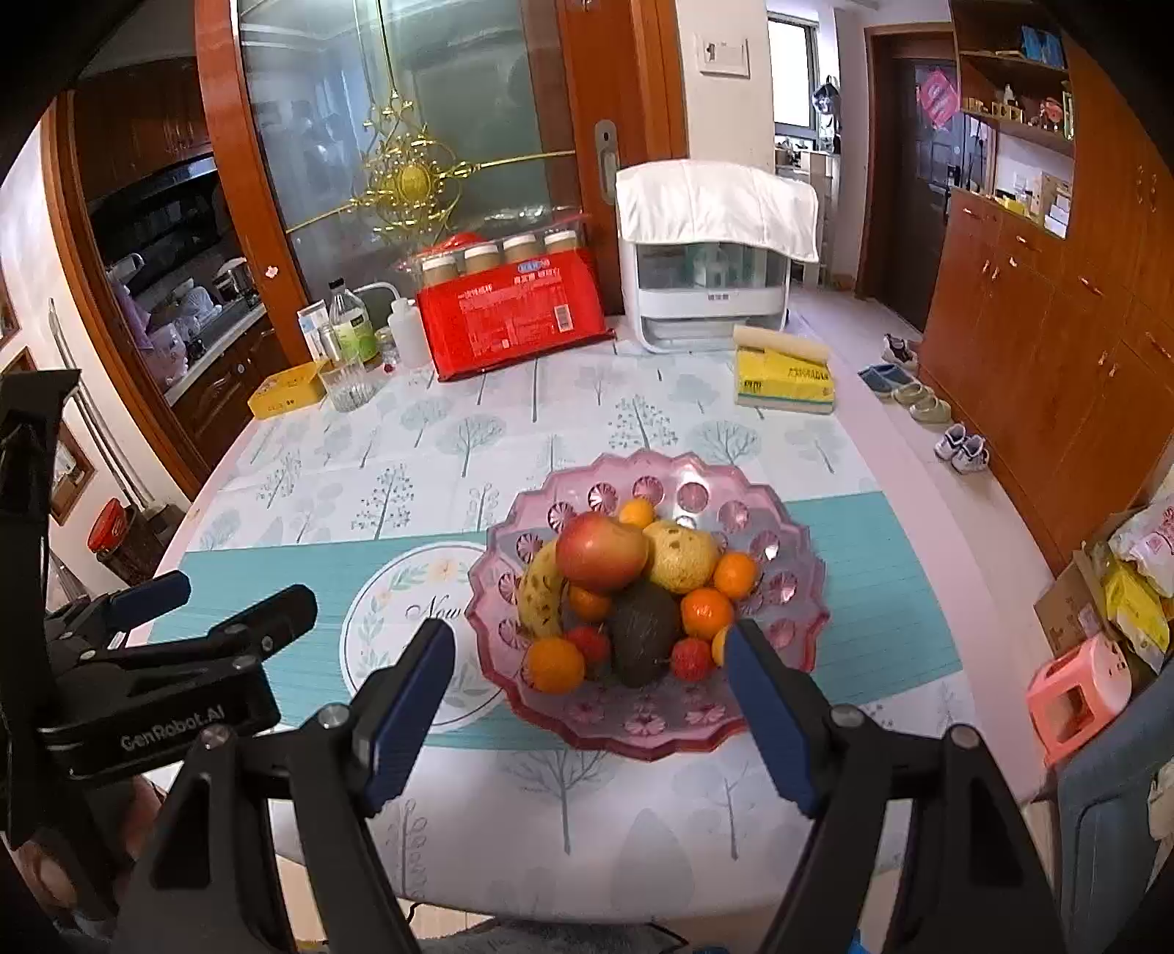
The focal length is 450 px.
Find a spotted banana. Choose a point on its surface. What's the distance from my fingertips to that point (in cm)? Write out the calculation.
Where the fingertips would meet: pixel (592, 628), depth ≈ 12.9 cm
Spotted banana: pixel (541, 596), depth ≈ 33.8 cm
Forward = object depth - fingertip depth = 33.8 - 12.9 = 20.9 cm
Right of the fingertips ≈ -3.7 cm
Down from the fingertips ≈ 3.4 cm
Distance = √(forward² + right² + down²) = √(20.9² + (-3.7)² + 3.4²) = 21.5 cm
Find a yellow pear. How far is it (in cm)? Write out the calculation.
Pixel: (686, 553)
Edges: (650, 550), (714, 569)
Size in the image = √((714 - 650)² + (569 - 550)²) = 67 px
Physical size ≈ 5.3 cm
Depth = focal length · physical size / size in the image = 450 · 5.3 / 67 = 35.6 cm
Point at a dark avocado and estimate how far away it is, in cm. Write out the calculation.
Pixel: (644, 630)
Edges: (634, 582), (653, 681)
Size in the image = √((653 - 634)² + (681 - 582)²) = 101 px
Physical size ≈ 7.7 cm
Depth = focal length · physical size / size in the image = 450 · 7.7 / 101 = 34.3 cm
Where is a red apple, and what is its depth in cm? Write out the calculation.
Pixel: (600, 551)
Edges: (557, 538), (645, 572)
Size in the image = √((645 - 557)² + (572 - 538)²) = 94 px
Physical size ≈ 7.0 cm
Depth = focal length · physical size / size in the image = 450 · 7.0 / 94 = 33.5 cm
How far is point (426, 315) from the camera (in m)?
0.62
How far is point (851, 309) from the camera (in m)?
2.45
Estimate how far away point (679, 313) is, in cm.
60.6
